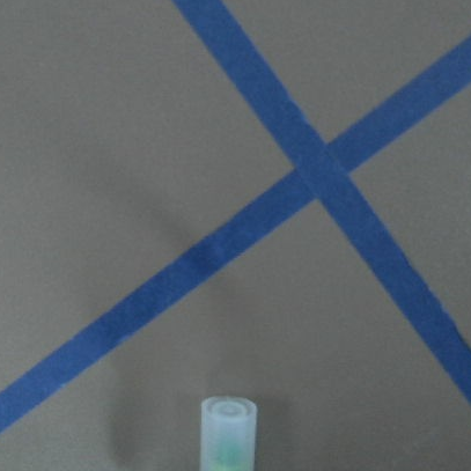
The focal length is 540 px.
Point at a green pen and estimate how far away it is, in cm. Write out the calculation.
Position in the image: (229, 417)
Edges: (200, 461), (253, 462)
Size in the image = √((253 - 200)² + (462 - 461)²) = 53 px
Actual size ≈ 1.5 cm
Depth = focal length × actual size / size in the image = 540 × 1.5 / 53 = 15.3 cm
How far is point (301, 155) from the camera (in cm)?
14.5
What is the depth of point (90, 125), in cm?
14.6
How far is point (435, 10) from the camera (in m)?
0.14
